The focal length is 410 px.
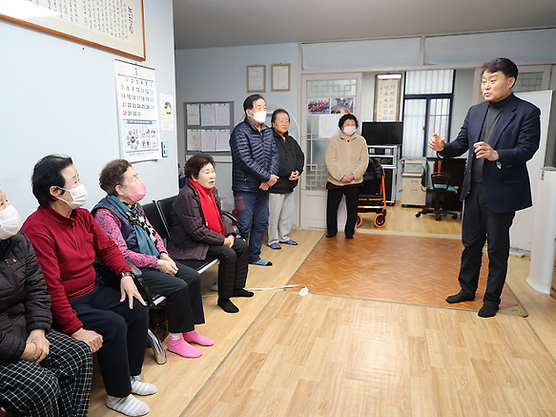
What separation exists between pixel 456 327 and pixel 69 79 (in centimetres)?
307

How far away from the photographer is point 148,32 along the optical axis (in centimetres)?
333

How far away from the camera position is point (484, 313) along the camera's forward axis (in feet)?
10.2

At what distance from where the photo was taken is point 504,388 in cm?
222

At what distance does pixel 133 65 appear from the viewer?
3135 mm

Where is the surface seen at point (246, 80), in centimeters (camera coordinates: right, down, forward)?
(-46, -185, 593)

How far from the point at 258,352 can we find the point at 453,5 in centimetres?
386

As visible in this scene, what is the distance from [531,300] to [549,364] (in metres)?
1.09

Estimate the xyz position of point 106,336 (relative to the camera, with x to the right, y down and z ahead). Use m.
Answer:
(-0.81, 0.60, 1.91)

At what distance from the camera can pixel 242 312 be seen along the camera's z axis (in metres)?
3.14

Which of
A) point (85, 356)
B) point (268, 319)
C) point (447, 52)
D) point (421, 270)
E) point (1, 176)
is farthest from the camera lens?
point (447, 52)

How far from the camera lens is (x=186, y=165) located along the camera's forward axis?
3082 millimetres

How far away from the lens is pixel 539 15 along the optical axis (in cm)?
456

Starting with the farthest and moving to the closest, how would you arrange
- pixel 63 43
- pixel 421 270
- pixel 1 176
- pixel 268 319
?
pixel 421 270, pixel 268 319, pixel 63 43, pixel 1 176

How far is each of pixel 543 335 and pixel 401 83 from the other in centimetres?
713

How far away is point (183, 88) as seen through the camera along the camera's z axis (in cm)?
619

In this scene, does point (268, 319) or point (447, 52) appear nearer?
point (268, 319)

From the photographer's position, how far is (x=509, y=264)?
4.38m

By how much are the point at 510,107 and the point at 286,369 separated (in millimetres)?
2353

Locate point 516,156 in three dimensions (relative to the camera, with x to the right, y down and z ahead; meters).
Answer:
(1.61, -0.35, 2.82)

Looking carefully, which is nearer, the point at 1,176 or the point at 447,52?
the point at 1,176

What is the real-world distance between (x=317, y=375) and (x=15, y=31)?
2.49 m

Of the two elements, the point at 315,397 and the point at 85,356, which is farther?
the point at 315,397
